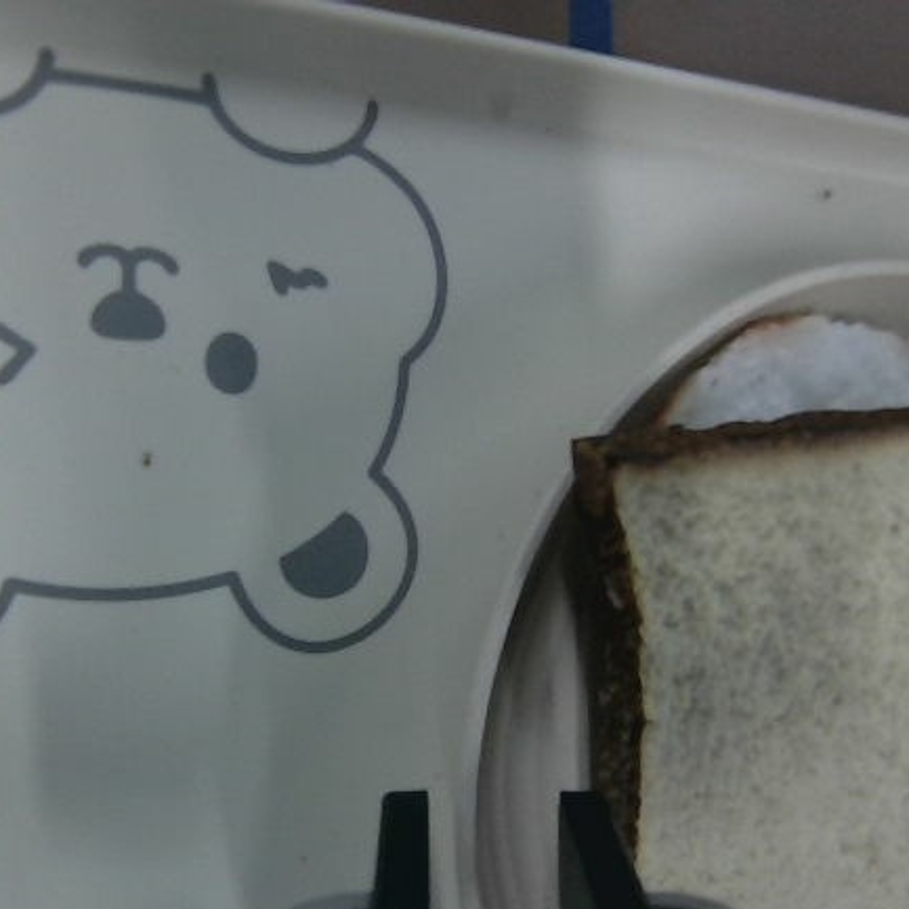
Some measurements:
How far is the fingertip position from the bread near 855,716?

About 0.076 m from the bread near 855,716.

